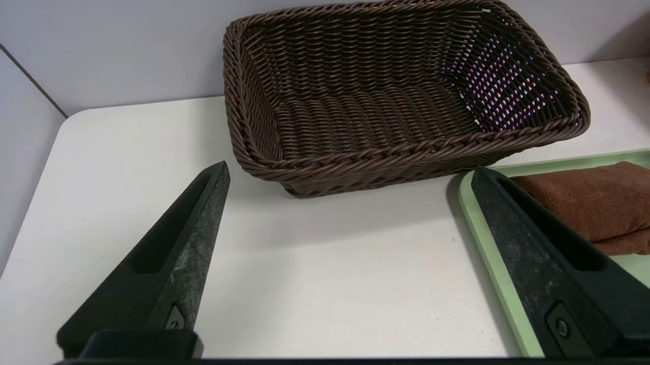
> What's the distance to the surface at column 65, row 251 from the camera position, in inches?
It's about 11.8 inches away.
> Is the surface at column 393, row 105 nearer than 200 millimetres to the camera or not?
Nope
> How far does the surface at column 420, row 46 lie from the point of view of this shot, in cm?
Roughly 37.8 centimetres.
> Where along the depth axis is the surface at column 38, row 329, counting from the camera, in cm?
It's roughly 26.4 centimetres from the lens.
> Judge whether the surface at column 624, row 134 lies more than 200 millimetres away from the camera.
Yep
